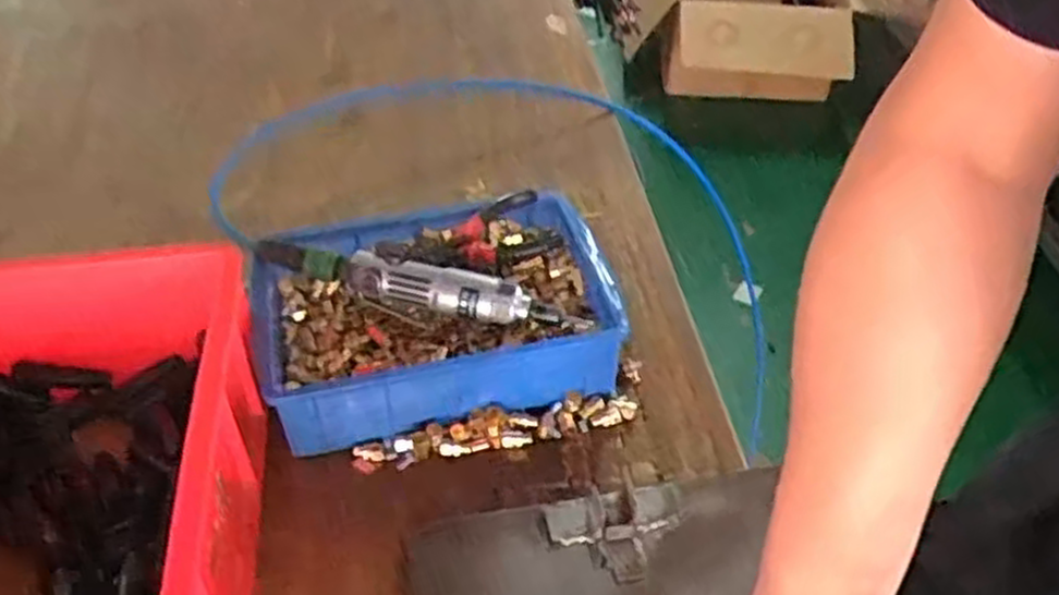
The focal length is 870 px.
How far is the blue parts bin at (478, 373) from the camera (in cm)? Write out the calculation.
Endpoints: (253, 357), (615, 278)
Actual size ≈ 32.1 cm
Size in the image = sqrt((615 - 253)^2 + (357 - 278)^2) = 371 px
Depth = focal length * actual size / size in the image = 870 * 32.1 / 371 = 75.3 cm
